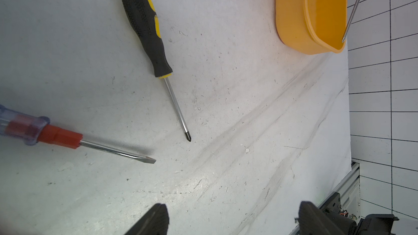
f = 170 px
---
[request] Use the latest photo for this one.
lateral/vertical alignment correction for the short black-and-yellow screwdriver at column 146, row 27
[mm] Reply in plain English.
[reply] Needs 73 mm to the left and 83 mm up to point at the short black-and-yellow screwdriver at column 146, row 27.
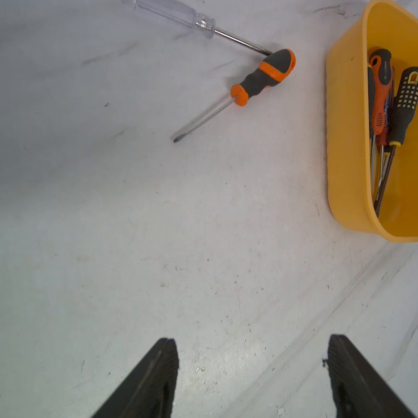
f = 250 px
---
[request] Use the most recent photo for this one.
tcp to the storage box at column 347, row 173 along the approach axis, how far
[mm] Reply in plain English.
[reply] Approximately 180 mm.
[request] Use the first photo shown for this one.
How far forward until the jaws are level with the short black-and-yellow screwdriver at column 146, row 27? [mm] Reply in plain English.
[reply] The short black-and-yellow screwdriver at column 146, row 27 is 107 mm ahead.
